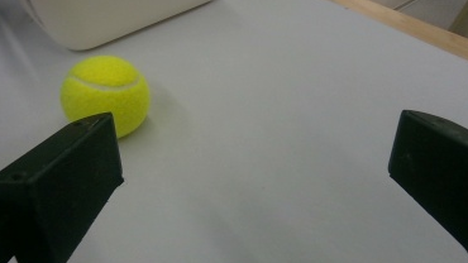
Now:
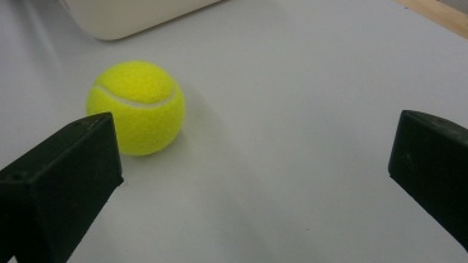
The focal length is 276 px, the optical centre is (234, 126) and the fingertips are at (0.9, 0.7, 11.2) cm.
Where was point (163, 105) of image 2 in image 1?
[129, 89]
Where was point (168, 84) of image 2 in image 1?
[133, 72]
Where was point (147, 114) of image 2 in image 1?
[114, 95]
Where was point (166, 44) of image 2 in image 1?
[134, 51]
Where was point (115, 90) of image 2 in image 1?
[85, 77]
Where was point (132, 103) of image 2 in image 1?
[100, 87]
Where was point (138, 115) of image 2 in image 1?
[106, 97]
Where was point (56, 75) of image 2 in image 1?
[32, 82]
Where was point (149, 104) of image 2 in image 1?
[116, 87]
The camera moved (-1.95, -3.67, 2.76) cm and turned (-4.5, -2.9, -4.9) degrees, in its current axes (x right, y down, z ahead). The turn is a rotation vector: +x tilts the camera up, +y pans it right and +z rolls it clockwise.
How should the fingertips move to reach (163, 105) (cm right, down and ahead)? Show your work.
Match in image 1: (129, 89)
Lens distortion: small
Corrected for the turn = (129, 89) rotated by (4.5, 2.9, 4.9) degrees = (148, 59)
Disparity in y = 59 - 105 = -46 px
Pixels from centre = 59 - 126 = -67 px
Depth = (focal length · move down - pixels from centre · move ahead) / disparity = (276 · (-3.67) - (-67) · 2.76) / (-46) = (-1012.92 - (-184.92)) / (-46) = -828 / (-46) = 18.0 cm
Right of the camera = (x - centre x) · depth / focal length = (163 - 234) · 18.0 / 276 = -4.6 cm
Down from the camera = (y - centre y) · depth / focal length = (105 - 126) · 18.0 / 276 = -1.4 cm
From the fingertips = (right, down, depth) - fingertips = (-4.6, -1.4, 18.0) - (0.9, 0.7, 11.2) = (-5.5, -2.1, 6.8) cm
Between the fingers? no
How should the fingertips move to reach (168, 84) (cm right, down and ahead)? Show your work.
Match in image 1: (133, 72)
Lens distortion: small
Corrected for the turn = (133, 72) rotated by (4.5, 2.9, 4.9) degrees = (153, 42)
Disparity in y = 42 - 84 = -42 px
Pixels from centre = 42 - 126 = -84 px
Depth = (focal length · move down - pixels from centre · move ahead) / disparity = (276 · (-3.67) - (-84) · 2.76) / (-42) = (-1012.92 - (-231.84)) / (-42) = -781.08 / (-42) = 18.6 cm
Right of the camera = (x - centre x) · depth / focal length = (168 - 234) · 18.6 / 276 = -4.4 cm
Down from the camera = (y - centre y) · depth / focal length = (84 - 126) · 18.6 / 276 = -2.8 cm
From the fingertips = (right, down, depth) - fingertips = (-4.4, -2.8, 18.6) - (0.9, 0.7, 11.2) = (-5.3, -3.5, 7.4) cm
Between the fingers? no
